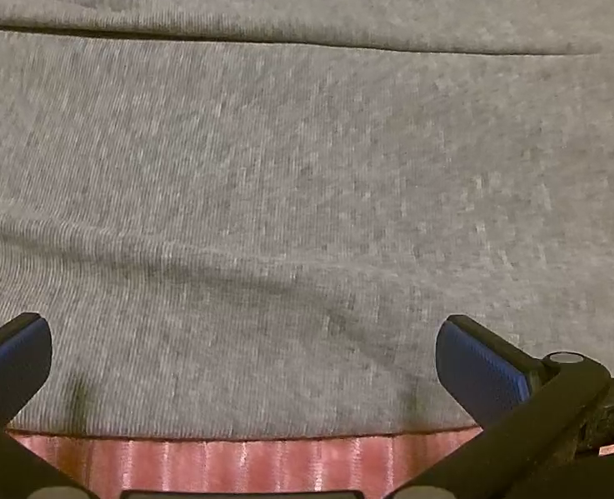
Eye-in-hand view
distance camera the pants at x=233, y=130 Answer: 23.6 cm
What is the direct line distance between pixel x=167, y=469 and the pants at x=233, y=130? Answer: 12.8 cm
In three-dimensional space, how far apart are pixel x=167, y=388 and pixel x=195, y=385? Answer: 0.9 cm
Estimate depth: pixel x=410, y=114. Answer: 24.7 cm
Please compare pixel x=74, y=21 and pixel x=147, y=299 and say which is nearer to the camera. Answer: pixel x=147, y=299
Who is nearer to the camera, pixel x=11, y=112 or pixel x=167, y=469? Answer: pixel x=167, y=469
the camera and pixel x=195, y=385 less than 8.2 cm apart? Answer: no
How far back from the lens is pixel x=167, y=388? Answer: 18.9 cm
